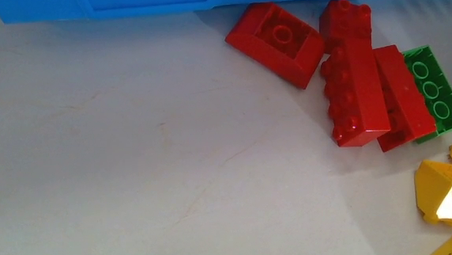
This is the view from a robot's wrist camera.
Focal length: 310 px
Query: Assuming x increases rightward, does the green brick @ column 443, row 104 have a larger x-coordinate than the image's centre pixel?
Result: yes
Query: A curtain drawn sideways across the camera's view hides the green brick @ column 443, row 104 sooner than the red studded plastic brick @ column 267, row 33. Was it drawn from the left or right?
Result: right
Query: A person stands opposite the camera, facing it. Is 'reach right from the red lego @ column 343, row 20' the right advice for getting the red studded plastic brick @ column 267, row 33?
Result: yes
